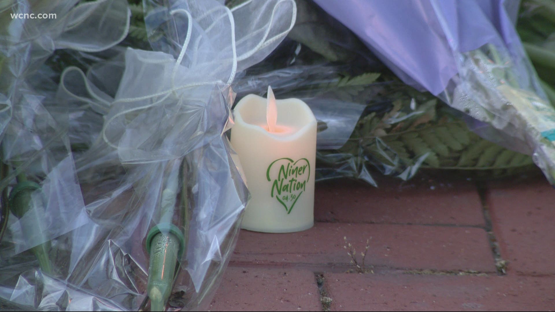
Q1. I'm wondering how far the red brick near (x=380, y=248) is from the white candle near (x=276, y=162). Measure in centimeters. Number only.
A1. 8.0

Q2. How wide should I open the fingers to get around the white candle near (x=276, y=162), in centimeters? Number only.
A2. 4.4

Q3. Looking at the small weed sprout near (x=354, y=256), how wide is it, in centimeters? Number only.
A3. 1.4

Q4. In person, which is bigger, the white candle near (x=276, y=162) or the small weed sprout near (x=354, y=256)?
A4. white candle

